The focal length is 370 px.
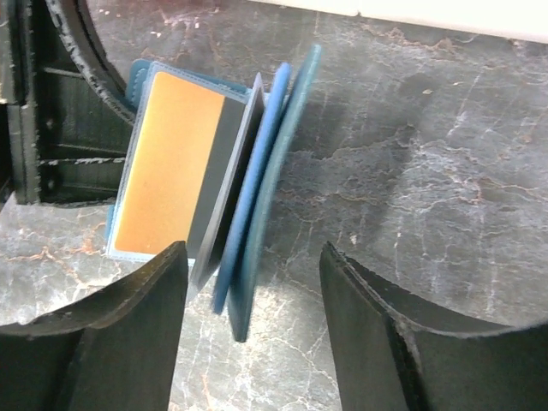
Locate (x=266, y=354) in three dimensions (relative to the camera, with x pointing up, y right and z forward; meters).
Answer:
(-0.076, -0.004, 0.188)

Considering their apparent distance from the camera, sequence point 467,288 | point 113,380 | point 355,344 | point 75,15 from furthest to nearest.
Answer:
point 467,288 → point 75,15 → point 355,344 → point 113,380

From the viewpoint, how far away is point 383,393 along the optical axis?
0.251ft

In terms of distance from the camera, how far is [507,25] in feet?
0.441

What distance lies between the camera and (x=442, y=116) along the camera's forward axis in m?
0.168

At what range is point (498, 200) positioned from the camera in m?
0.156

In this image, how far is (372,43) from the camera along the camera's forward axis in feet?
0.607

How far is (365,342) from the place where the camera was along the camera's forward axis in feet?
0.290

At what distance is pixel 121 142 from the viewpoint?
16.7 centimetres

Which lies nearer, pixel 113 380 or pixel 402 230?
pixel 113 380

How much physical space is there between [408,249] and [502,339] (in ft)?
0.421

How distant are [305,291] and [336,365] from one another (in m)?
0.064

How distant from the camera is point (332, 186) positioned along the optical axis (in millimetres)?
184

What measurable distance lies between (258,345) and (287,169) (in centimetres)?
9.2

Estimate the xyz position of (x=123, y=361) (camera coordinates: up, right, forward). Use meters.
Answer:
(-0.033, -0.031, 0.075)

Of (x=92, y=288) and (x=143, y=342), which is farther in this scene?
(x=92, y=288)

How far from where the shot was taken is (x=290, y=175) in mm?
194

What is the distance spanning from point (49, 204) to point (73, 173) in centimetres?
1.8

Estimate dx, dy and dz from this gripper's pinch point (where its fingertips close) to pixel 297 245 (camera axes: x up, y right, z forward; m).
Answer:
(-0.003, 0.020, 0.039)

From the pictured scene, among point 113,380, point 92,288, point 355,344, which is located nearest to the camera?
point 113,380

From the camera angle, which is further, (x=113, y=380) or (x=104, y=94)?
(x=104, y=94)

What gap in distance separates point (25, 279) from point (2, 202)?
0.527 ft

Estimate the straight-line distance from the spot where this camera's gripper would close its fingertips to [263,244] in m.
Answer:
0.047

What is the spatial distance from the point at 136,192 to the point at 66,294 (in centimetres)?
14.5

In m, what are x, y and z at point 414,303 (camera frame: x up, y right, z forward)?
(-0.023, 0.032, 0.087)

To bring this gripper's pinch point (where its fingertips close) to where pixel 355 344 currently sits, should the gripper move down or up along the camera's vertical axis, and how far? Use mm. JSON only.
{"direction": "down", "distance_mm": 19}

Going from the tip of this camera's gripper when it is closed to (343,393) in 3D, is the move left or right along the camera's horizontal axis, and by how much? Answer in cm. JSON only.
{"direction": "right", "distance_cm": 2.9}
